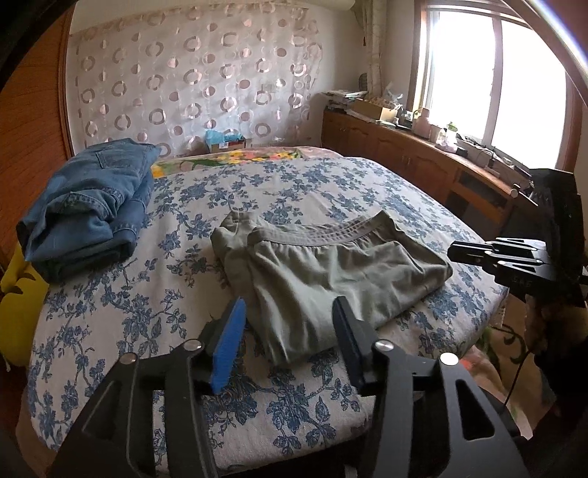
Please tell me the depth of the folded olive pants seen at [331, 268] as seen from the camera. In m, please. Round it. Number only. 0.21
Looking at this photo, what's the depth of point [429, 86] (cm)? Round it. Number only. 127
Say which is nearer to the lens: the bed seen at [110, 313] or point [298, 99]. bed seen at [110, 313]
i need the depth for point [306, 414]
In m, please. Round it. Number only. 0.12
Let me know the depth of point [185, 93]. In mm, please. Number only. 1399
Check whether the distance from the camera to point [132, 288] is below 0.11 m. No.
